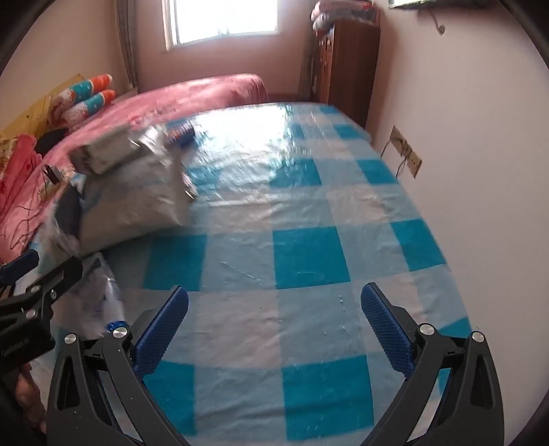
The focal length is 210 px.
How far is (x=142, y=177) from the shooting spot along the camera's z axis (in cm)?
15.8

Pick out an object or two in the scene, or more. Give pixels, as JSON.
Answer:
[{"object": "wall", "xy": [463, 103]}]

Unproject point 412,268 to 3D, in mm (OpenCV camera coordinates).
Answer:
(112, 34, 146)

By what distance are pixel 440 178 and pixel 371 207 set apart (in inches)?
26.35

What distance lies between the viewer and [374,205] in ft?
0.628

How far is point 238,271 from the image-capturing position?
6.02 inches

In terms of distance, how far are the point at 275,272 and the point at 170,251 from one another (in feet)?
0.300

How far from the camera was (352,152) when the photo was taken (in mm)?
256

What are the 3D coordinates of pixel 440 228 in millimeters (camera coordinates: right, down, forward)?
(587, 5, 591)

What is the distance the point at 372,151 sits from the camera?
25.9cm

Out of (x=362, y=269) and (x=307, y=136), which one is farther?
(x=307, y=136)

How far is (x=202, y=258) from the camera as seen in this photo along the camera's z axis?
16.0 centimetres

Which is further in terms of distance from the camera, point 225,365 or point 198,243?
point 198,243

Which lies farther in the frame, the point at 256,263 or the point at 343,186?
the point at 343,186

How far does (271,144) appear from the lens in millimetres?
271

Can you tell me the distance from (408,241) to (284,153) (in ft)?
0.581

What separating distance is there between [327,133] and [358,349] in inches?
11.18

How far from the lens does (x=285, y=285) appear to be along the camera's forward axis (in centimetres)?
14.5
